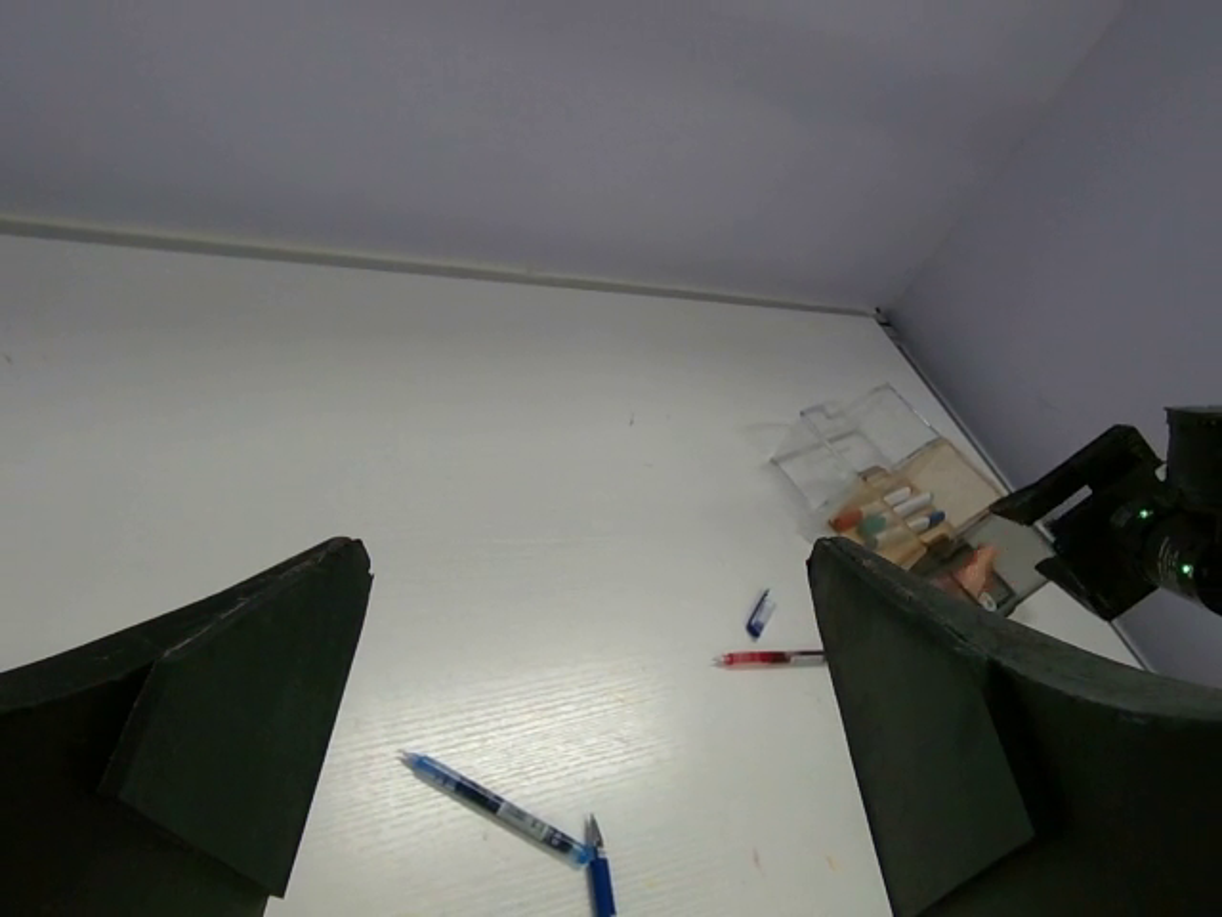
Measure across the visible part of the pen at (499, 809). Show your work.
Real span ≈ 12.0 cm
Endpoints: (401, 754), (589, 860)
Apparent span = √((589 − 401)² + (860 − 754)²) = 216 px
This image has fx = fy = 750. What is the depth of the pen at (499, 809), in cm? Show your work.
Depth = focal length × real span ÷ apparent span = 750 × 12.0 ÷ 216 = 41.7 cm
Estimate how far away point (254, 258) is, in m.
0.668
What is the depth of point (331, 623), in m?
0.132
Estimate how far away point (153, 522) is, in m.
0.454
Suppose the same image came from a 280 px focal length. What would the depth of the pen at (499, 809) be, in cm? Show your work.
Depth = focal length × real span ÷ apparent span = 280 × 12.0 ÷ 216 = 15.6 cm
